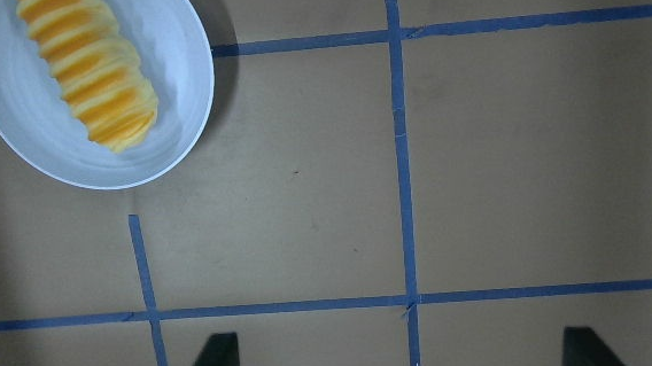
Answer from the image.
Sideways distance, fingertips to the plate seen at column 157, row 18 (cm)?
left 18 cm
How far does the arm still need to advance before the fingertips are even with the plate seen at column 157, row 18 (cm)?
30 cm
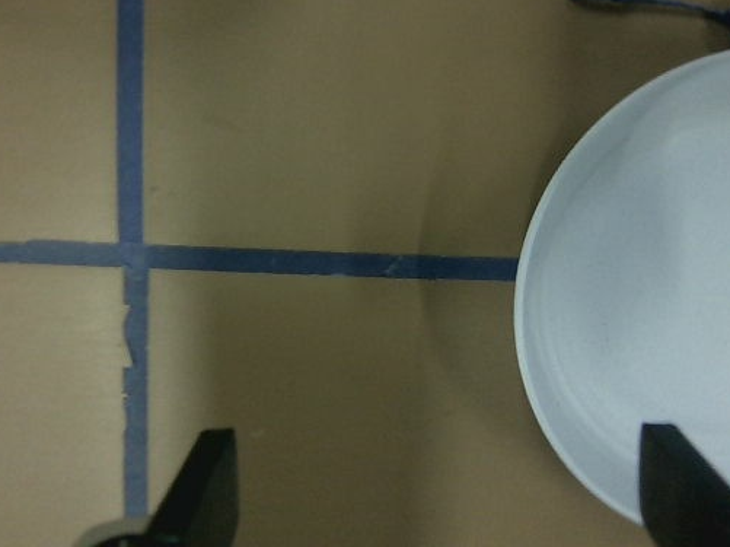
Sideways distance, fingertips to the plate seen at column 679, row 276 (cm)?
right 11 cm
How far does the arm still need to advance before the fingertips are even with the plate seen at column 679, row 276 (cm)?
13 cm
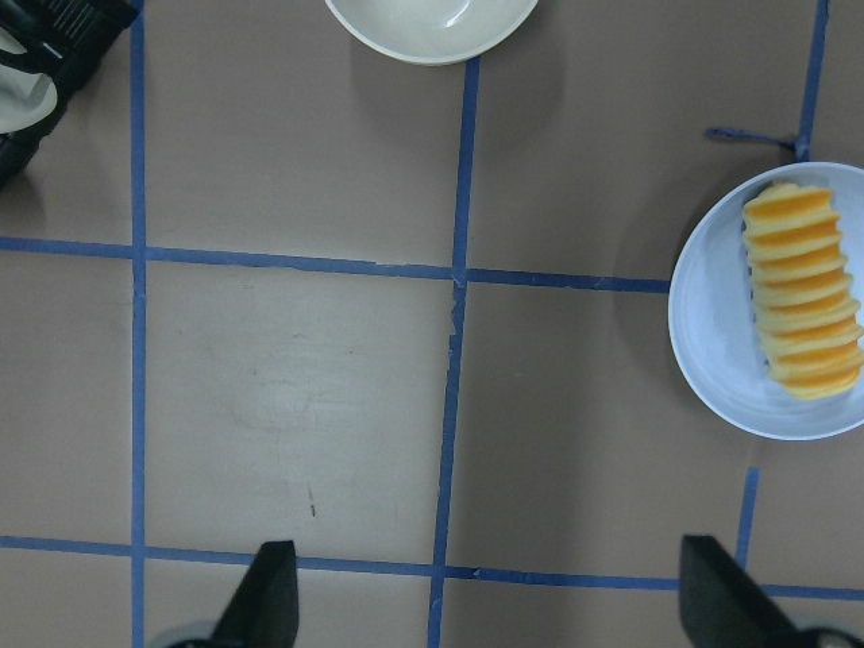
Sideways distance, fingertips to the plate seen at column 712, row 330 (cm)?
right 19 cm
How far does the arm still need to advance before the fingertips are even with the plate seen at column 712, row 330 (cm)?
32 cm
